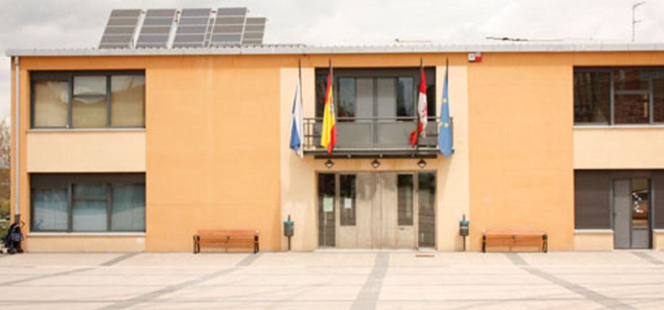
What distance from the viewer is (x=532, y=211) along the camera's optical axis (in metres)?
22.6

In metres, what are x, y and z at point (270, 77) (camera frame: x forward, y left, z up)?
(22.98, 1.96, 2.47)

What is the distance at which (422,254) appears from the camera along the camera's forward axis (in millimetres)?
22047

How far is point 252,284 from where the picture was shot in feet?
55.1

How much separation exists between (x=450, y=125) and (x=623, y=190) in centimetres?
599

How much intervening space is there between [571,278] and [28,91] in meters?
17.6

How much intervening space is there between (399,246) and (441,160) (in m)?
3.11

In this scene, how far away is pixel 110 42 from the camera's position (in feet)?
78.0

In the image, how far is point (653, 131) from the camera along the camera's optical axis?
22.6 meters

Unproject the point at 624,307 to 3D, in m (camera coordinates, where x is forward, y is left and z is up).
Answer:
(13.46, -5.47, -2.85)

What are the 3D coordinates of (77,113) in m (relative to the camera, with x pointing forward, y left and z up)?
(23.56, 8.33, 1.36)

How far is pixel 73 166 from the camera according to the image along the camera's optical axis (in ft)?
76.7

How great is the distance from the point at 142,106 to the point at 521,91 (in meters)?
12.2

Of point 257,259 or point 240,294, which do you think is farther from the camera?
point 257,259

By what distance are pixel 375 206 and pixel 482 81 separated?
17.2ft

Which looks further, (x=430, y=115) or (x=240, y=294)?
(x=430, y=115)

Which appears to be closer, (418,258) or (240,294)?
(240,294)

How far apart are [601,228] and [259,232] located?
10.8 meters

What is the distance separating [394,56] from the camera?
2269 cm

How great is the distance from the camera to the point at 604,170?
22.8 meters

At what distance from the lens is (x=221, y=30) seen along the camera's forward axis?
78.1ft
